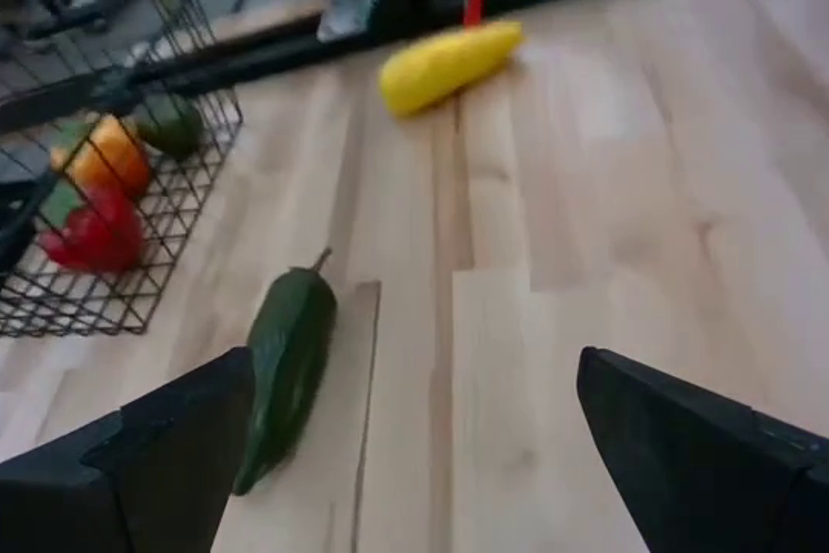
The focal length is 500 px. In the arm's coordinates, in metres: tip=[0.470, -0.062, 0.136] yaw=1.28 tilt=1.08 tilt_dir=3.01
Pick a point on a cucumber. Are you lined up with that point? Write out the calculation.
Cucumber: at (289, 337)
Going straight down, the gripper lands at: (492, 529)
Gap right in the picture ≈ -0.091 m
Gap up in the picture ≈ 0.094 m
Picture right, in the arm's axes = (cos(yaw), sin(yaw)) = (cos(1.28), sin(1.28)) = (0.287, 0.958)
Picture up, in the arm's axes = (-sin(yaw), cos(yaw)) = (-0.958, 0.287)
Move = gap right * picture right + gap up * picture up = -0.091 * (0.287, 0.958) + 0.094 * (-0.958, 0.287) = (-0.116, -0.060) m
Goal = tip + move = (0.470, -0.062) + (-0.116, -0.060) = (0.354, -0.122) m
Length of the move = sqrt((-0.116)^2 + (-0.060)^2) = 0.131 m
Lined up (within 0.02 m)? 0.131 >= 0.02, so no
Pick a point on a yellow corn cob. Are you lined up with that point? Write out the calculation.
Yellow corn cob: at (453, 59)
Going straight down, the gripper lands at: (492, 529)
Gap right in the picture ≈ 0.023 m, after correcting for the viewing angle (in raw pixels, the point is left of the landing spot)
Gap up in the picture ≈ 0.316 m
Picture right, in the arm's axes = (cos(yaw), sin(yaw)) = (cos(1.28), sin(1.28)) = (0.287, 0.958)
Picture up, in the arm's axes = (-sin(yaw), cos(yaw)) = (-0.958, 0.287)
Move = gap right * picture right + gap up * picture up = 0.023 * (0.287, 0.958) + 0.316 * (-0.958, 0.287) = (-0.296, 0.113) m
Goal = tip + move = (0.470, -0.062) + (-0.296, 0.113) = (0.174, 0.051) m
Length of the move = sqrt((-0.296)^2 + 0.113^2) = 0.317 m
Lined up (within 0.02 m)? 0.317 >= 0.02, so no
